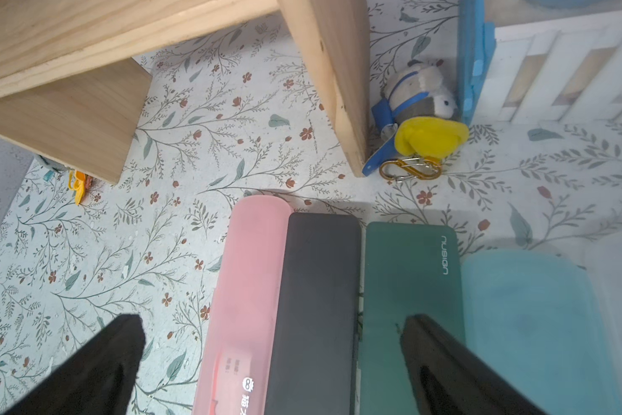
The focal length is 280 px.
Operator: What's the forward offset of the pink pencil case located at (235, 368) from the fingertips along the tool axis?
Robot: 92 millimeters.
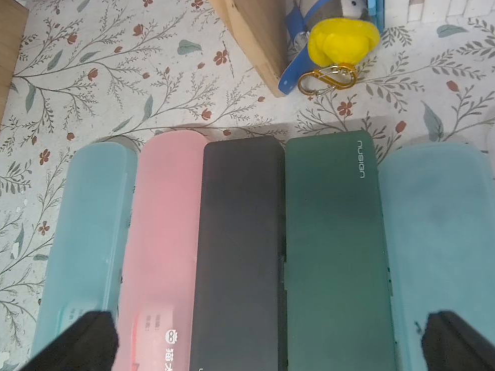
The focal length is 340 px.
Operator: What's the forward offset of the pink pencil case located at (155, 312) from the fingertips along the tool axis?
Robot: 125 millimeters.
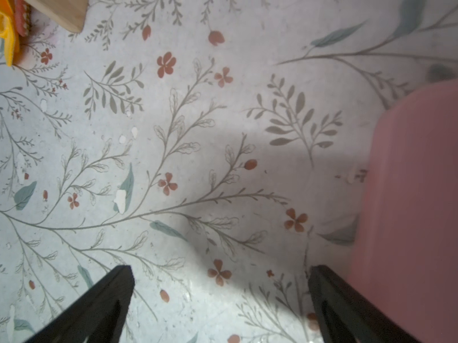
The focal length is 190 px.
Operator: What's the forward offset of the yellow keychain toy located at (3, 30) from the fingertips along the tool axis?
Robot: 149 millimeters.
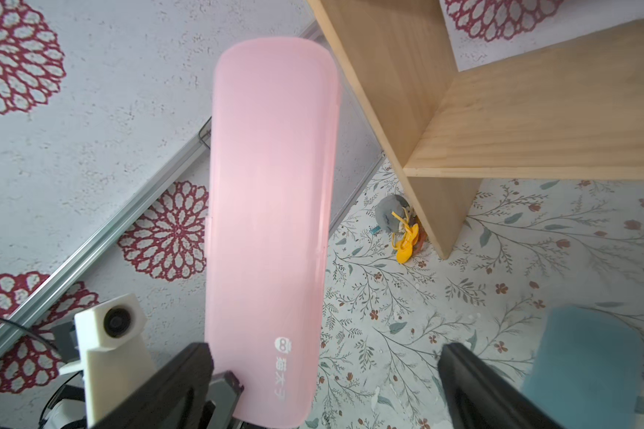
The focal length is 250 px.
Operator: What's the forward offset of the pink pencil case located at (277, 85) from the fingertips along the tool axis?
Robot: 89 millimeters.
